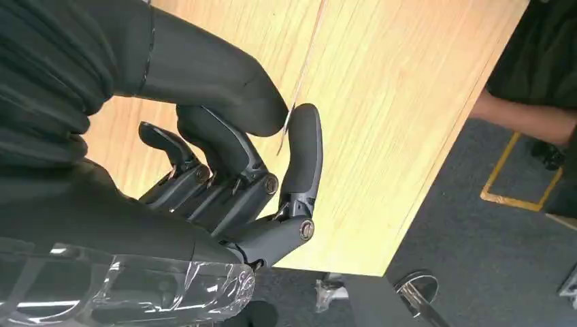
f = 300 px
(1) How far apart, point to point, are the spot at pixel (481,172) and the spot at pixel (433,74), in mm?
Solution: approximately 1494 mm
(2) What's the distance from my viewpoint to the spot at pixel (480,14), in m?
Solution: approximately 0.370 m
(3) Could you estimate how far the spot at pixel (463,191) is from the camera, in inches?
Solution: approximately 63.0 in
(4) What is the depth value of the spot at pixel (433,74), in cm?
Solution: approximately 38.0 cm
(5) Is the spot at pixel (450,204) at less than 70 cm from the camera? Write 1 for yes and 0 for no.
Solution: 0
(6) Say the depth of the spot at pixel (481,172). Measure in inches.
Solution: approximately 62.7 in
